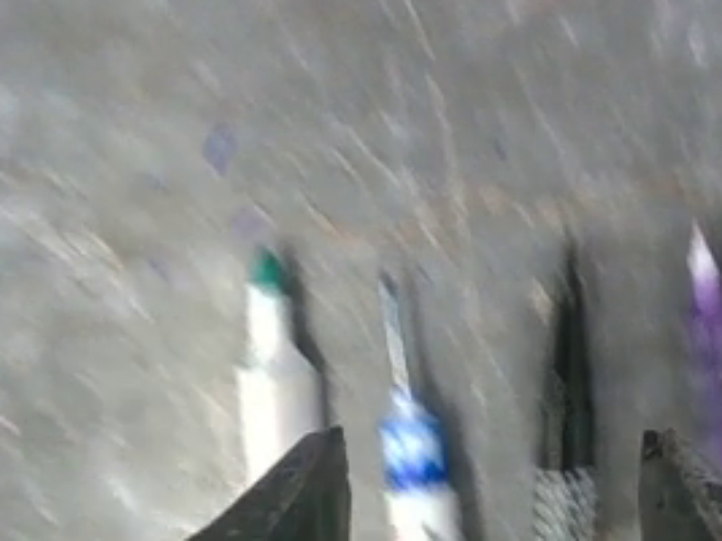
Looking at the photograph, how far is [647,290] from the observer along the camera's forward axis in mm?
186

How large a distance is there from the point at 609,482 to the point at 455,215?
0.168 ft

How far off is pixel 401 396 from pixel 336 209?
33 millimetres

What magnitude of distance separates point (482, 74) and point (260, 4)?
0.131 ft

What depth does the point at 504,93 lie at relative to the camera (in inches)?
7.55

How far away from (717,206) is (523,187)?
0.032 metres

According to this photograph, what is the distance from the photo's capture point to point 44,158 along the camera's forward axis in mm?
215

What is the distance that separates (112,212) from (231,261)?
2.3 centimetres

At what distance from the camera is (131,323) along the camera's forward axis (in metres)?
0.211

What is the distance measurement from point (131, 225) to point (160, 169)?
1.1cm

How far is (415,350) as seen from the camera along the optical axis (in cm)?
19.7

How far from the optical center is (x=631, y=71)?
186 millimetres

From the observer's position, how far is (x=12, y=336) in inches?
8.57

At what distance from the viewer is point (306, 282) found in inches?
7.96

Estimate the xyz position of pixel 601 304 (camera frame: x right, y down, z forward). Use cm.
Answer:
(4.0, 0.6, 18.8)

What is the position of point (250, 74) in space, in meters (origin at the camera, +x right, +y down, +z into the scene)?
(-0.018, -0.033, 0.204)

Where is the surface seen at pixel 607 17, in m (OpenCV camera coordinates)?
(0.040, -0.041, 0.187)

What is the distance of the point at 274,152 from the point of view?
0.666ft
